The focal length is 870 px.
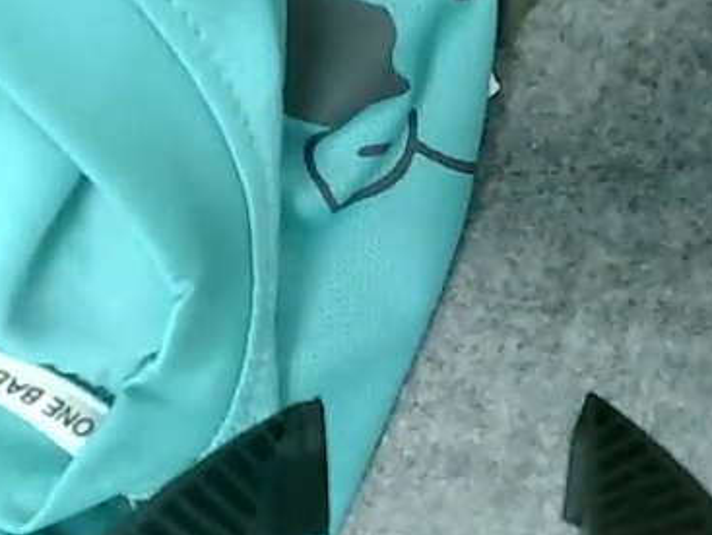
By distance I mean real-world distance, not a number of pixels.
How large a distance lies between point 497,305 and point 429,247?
0.023 meters

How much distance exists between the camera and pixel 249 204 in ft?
0.445

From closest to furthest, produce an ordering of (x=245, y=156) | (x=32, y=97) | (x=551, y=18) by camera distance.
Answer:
1. (x=32, y=97)
2. (x=245, y=156)
3. (x=551, y=18)

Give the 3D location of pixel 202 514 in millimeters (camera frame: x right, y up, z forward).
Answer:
(-18, -29, 103)

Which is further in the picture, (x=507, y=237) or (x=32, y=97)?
(x=507, y=237)

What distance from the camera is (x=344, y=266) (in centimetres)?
16.5

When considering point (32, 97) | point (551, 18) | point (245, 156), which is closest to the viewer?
point (32, 97)

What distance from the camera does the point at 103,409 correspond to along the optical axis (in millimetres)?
143

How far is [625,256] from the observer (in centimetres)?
17.7

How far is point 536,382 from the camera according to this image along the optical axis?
18.3 centimetres

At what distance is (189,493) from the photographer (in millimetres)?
107

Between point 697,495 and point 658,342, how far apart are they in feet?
0.265

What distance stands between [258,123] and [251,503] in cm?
5.4

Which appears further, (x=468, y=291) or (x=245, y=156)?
(x=468, y=291)

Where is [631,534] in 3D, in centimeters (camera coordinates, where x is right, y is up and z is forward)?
(3.1, -3.0, 9.8)

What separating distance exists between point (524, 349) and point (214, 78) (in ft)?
0.306

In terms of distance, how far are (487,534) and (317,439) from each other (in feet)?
0.275

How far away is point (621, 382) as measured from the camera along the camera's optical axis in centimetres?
18.2

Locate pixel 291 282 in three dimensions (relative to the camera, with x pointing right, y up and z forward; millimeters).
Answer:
(-12, -3, 159)

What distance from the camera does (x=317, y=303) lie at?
0.164 m

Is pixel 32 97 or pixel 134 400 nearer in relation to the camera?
pixel 32 97

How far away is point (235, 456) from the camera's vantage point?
11.5cm

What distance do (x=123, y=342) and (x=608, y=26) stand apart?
10.8 cm
